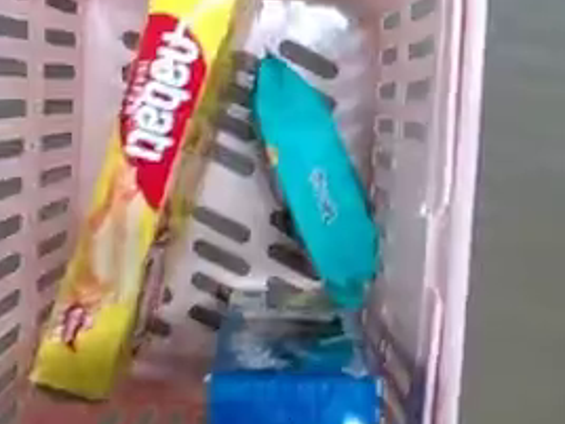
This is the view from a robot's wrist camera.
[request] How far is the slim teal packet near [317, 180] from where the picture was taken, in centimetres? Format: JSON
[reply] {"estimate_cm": 40.0}
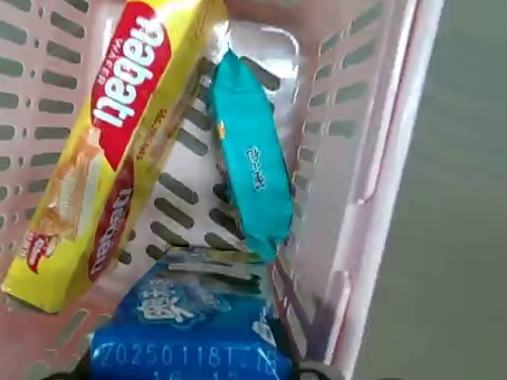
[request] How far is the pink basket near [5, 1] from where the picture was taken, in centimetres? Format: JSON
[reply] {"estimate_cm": 20.5}
